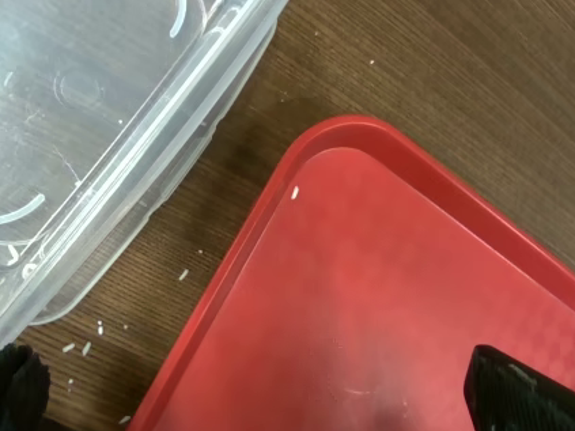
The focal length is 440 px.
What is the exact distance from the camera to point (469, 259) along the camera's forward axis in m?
0.274

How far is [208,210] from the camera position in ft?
0.691

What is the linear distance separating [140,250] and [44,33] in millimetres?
102

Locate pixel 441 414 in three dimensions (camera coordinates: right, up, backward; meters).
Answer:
(0.091, -0.118, -0.268)

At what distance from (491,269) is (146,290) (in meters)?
0.208

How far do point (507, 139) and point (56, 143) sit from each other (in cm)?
26.2

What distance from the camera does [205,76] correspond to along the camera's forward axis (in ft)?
0.680

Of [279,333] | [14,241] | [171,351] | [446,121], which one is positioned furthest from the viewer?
[446,121]

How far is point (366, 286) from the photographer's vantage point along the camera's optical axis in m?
0.244

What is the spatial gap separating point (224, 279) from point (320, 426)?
0.098 metres

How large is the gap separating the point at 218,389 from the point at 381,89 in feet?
0.595

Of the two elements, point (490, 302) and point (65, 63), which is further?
point (490, 302)

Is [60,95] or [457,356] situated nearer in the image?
[60,95]

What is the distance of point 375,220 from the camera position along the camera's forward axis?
0.806 ft

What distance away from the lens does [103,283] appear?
191mm

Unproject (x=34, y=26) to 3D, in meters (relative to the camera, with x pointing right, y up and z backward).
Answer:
(-0.106, 0.080, -0.177)

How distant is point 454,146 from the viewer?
10.70 inches

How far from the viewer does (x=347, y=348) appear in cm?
24.1

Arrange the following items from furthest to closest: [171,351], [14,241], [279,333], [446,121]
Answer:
[446,121], [279,333], [171,351], [14,241]

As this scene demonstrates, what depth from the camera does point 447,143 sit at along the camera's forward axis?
0.270 meters

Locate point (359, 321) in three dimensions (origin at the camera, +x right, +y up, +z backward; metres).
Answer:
(0.039, -0.058, -0.243)

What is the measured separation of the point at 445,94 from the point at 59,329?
0.242m
